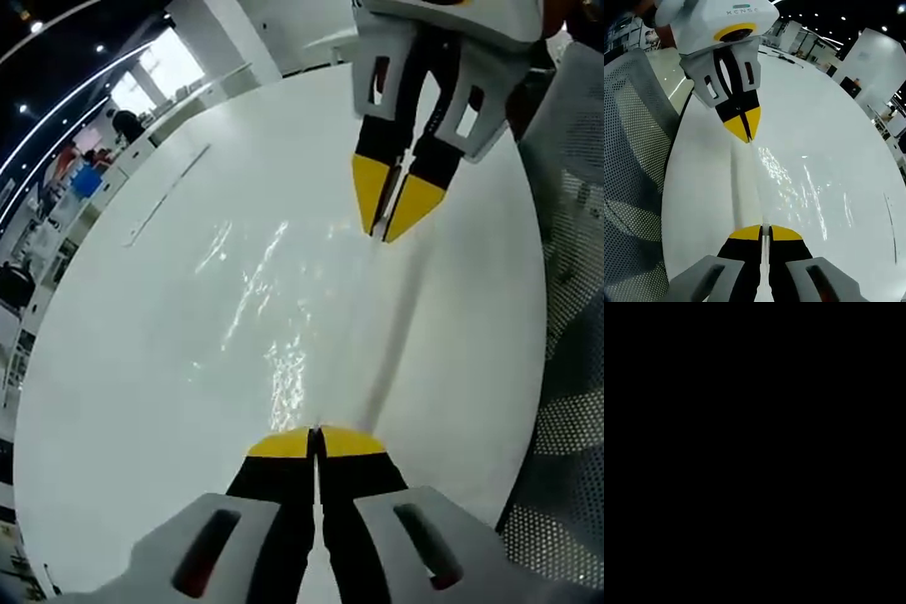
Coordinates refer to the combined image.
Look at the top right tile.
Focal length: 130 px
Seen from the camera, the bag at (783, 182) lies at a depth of 20.1 centimeters.
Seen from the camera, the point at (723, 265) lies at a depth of 4.6 centimeters.
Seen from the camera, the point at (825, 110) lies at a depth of 43.4 centimeters.
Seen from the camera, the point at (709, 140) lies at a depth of 20.8 centimeters.
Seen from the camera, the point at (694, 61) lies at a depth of 9.9 centimeters.
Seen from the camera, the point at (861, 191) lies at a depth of 24.5 centimeters.
